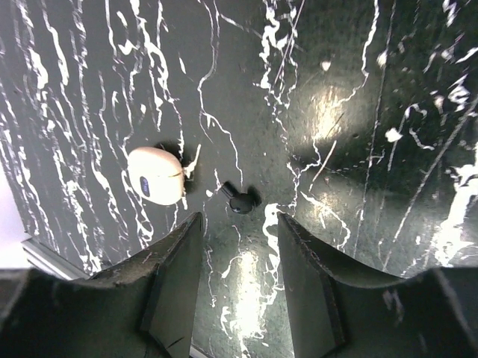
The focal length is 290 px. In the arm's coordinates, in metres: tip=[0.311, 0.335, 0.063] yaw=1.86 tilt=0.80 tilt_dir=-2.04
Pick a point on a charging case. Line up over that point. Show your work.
Charging case: pixel (154, 171)
Where the gripper would land: (286, 189)
Gap right in the picture ≈ -0.100 m
Gap up in the picture ≈ 0.001 m
Picture right, in the arm's axes = (cos(yaw), sin(yaw)) = (cos(1.86), sin(1.86)) = (-0.285, 0.958)
Picture up, in the arm's axes = (-sin(yaw), cos(yaw)) = (-0.958, -0.285)
Move = gap right · picture right + gap up · picture up = -0.100 · (-0.285, 0.958) + 0.001 · (-0.958, -0.285) = (0.028, -0.096) m
New position = tip + move = (0.311, 0.335) + (0.028, -0.096) = (0.339, 0.239) m
Distance to move = √(0.028² + (-0.096)²) = 0.100 m
Lined up to begin with (within 0.02 m)? 0.100 ≥ 0.02, so no
